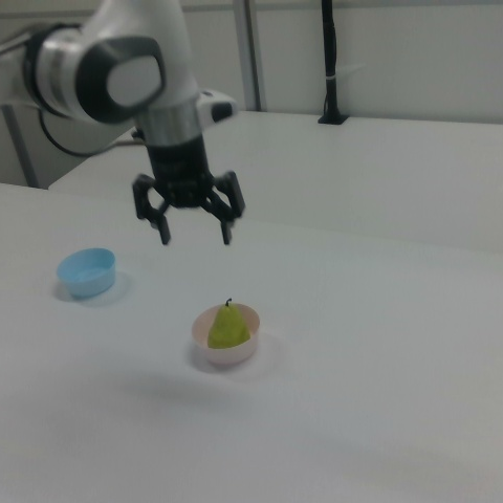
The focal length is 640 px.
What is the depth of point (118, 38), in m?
0.68
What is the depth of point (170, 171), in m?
0.81
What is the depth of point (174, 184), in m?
0.85
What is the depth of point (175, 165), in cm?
80.0
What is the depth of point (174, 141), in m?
0.79
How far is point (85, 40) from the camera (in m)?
0.67
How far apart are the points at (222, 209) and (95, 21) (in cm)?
29.8
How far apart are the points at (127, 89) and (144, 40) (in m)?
0.06
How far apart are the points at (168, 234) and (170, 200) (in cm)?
7.8
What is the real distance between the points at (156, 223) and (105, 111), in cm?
24.4
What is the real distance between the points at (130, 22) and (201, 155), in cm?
19.3
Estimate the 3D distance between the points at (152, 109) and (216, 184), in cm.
13.9
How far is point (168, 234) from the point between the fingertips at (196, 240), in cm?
4.4
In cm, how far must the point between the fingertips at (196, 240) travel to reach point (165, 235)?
4.5
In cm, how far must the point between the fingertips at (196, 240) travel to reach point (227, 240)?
5.1
